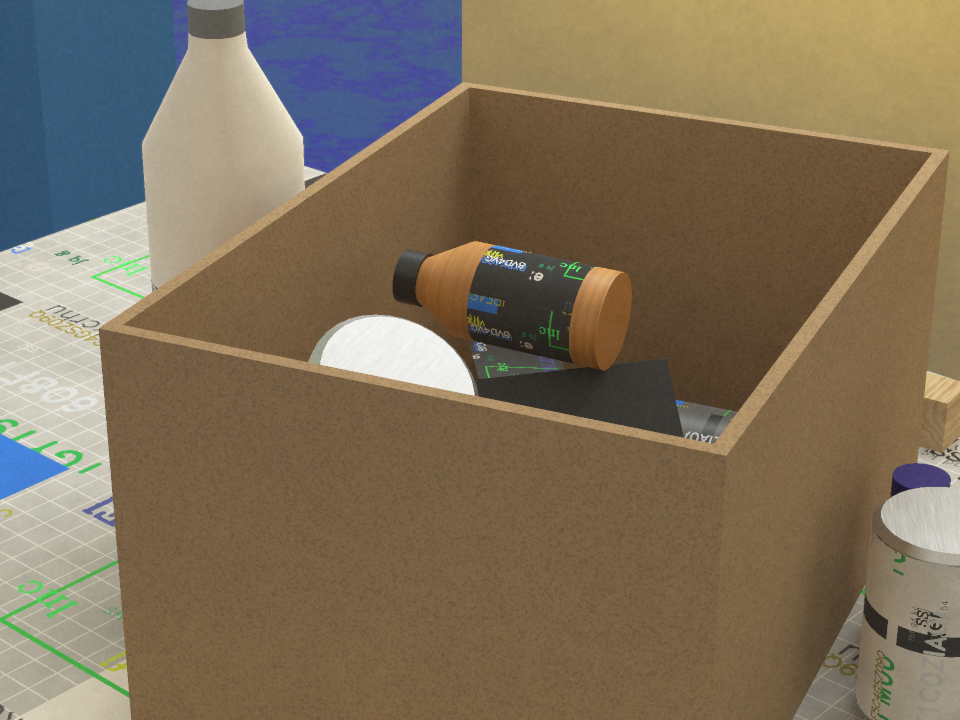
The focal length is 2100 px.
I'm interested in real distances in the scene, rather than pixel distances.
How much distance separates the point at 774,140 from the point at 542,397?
224mm

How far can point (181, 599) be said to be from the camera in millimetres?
1004

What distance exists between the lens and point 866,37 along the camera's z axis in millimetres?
1675

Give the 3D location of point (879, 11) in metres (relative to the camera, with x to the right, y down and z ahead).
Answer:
(0.316, -0.275, 1.659)

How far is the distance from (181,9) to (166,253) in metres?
3.545

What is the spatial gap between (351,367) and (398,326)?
38mm

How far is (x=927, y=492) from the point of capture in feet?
3.435

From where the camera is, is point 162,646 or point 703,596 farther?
point 162,646

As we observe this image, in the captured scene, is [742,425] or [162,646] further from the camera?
[162,646]

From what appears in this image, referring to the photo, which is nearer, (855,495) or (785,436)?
(785,436)

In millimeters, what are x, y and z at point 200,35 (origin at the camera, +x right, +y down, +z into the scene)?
(-148, -172, 1112)

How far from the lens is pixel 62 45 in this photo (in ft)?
9.373

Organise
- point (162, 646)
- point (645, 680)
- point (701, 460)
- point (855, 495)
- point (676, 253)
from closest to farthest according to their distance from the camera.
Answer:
point (701, 460)
point (645, 680)
point (162, 646)
point (855, 495)
point (676, 253)

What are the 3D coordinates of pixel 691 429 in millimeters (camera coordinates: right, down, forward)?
(120, 39, 1187)

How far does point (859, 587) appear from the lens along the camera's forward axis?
3.816ft

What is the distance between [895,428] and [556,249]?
0.246 metres

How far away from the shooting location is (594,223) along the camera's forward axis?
128.1cm

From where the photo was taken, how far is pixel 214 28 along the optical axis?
1108mm

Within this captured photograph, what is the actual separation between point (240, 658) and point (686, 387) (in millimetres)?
402

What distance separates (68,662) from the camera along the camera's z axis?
3.628 ft

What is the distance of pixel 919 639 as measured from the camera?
1.013m

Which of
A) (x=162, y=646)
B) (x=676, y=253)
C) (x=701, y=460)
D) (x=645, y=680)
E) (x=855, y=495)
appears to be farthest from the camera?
(x=676, y=253)

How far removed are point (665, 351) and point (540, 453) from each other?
42.2 centimetres
